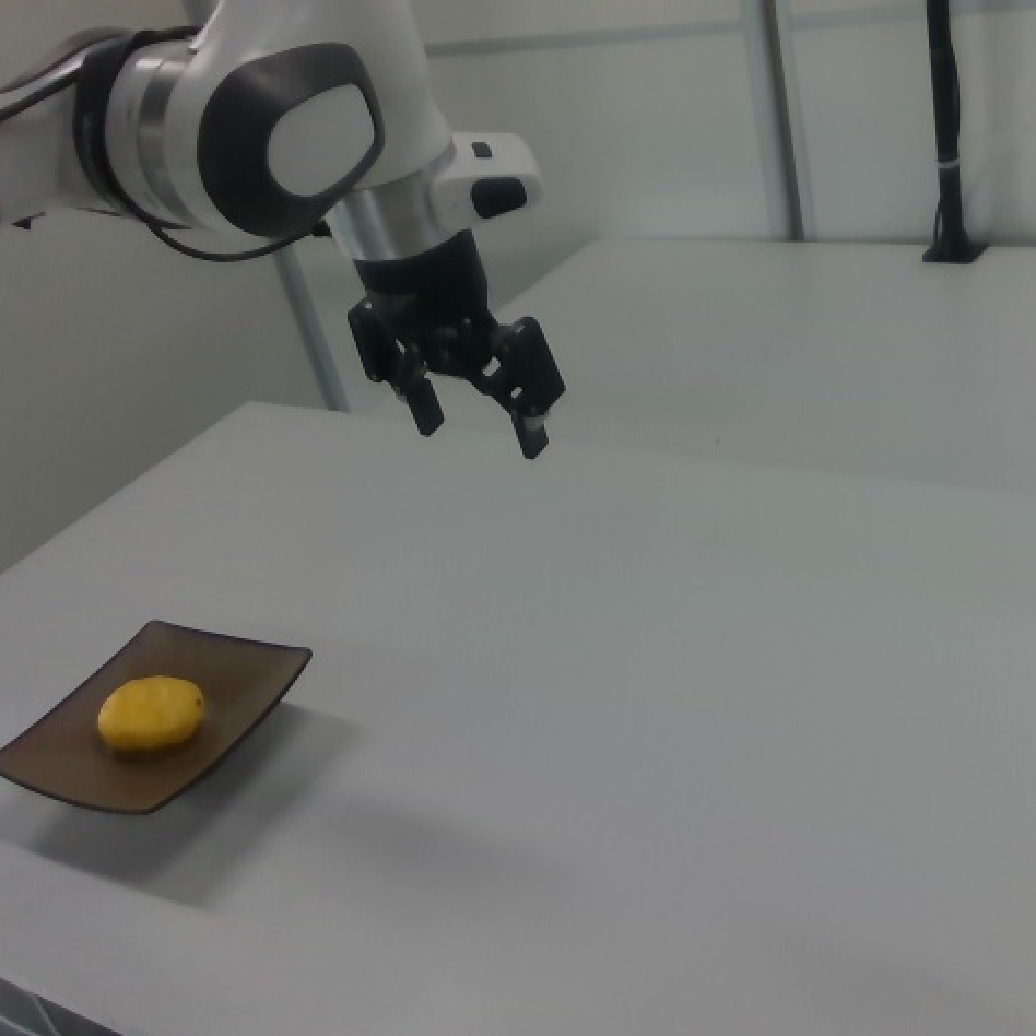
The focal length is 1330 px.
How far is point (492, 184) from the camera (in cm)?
78.0
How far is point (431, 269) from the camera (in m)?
0.797
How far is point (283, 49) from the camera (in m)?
0.667
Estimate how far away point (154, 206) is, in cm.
69.5
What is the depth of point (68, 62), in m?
0.703
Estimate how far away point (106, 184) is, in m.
0.702
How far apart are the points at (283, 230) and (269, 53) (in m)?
0.087
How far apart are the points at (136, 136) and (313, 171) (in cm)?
8.8
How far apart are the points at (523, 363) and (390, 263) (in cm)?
10.0
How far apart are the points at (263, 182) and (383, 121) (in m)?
0.096
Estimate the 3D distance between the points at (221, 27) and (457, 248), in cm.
18.7
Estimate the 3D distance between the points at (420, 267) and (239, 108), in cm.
16.7
